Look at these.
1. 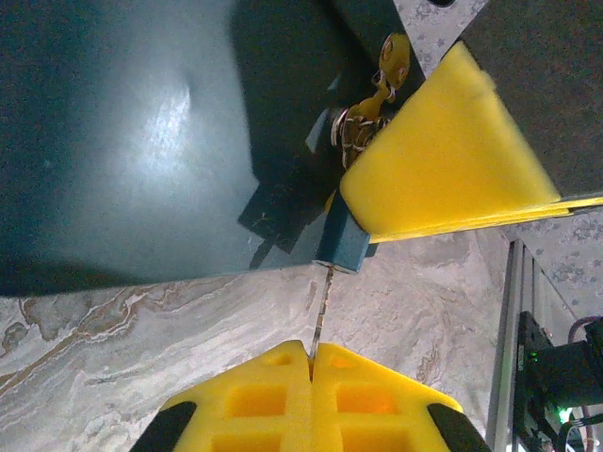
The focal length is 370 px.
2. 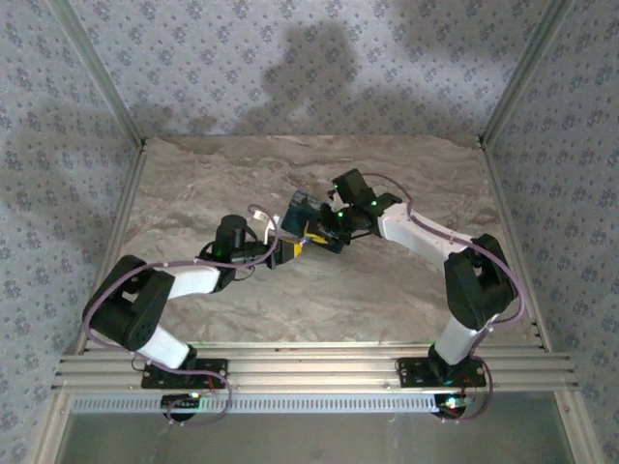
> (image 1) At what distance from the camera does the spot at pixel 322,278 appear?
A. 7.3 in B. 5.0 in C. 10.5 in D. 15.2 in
C. 10.5 in
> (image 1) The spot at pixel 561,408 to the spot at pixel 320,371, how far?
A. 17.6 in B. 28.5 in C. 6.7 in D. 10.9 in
A. 17.6 in
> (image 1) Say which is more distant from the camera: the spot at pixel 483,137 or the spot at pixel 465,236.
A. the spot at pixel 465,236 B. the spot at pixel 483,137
A. the spot at pixel 465,236
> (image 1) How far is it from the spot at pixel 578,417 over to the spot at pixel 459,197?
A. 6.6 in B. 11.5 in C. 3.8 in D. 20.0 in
D. 20.0 in
